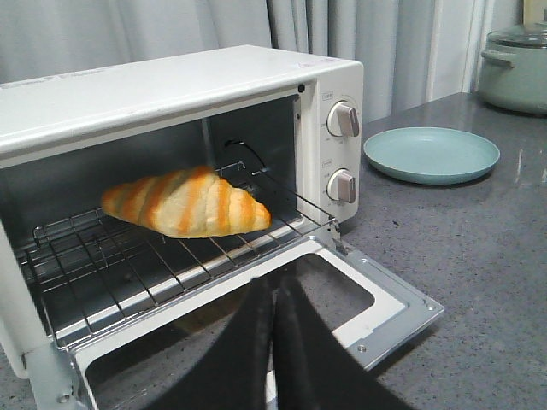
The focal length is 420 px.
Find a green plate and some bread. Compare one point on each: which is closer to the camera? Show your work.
Green plate: at (430, 155), depth ≈ 68.5 cm
Bread: at (183, 202), depth ≈ 36.8 cm
Compare the depths: 36.8 < 68.5
Answer: bread
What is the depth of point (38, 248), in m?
0.451
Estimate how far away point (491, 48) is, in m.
0.836
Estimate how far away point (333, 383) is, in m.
0.066
